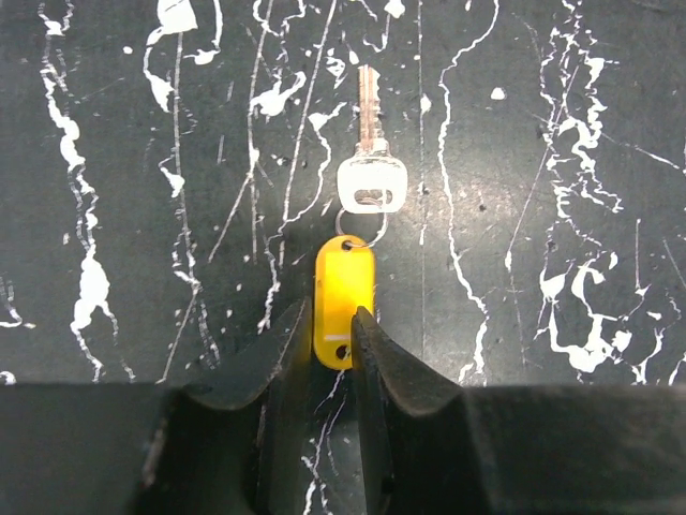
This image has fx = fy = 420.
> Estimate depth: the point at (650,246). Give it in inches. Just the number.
6.1
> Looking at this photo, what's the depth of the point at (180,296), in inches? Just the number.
6.2
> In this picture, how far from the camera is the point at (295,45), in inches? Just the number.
6.0
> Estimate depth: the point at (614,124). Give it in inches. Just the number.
6.0
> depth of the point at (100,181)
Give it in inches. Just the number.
6.1
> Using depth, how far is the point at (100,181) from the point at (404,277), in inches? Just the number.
4.7
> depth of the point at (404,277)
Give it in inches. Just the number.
6.2
